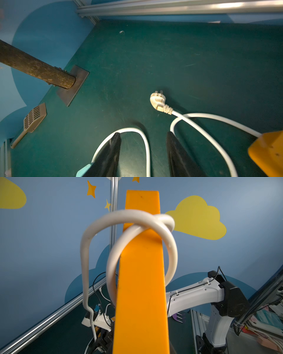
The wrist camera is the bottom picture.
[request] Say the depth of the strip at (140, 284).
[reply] Roughly 6.0 centimeters.
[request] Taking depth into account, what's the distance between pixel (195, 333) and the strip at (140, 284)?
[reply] Roughly 72.5 centimeters.
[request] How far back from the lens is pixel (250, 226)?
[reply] Roughly 49.4 centimeters.
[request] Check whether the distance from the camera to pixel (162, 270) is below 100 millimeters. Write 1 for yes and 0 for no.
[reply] 1
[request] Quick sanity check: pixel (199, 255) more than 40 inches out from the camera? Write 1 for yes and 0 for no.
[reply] 0
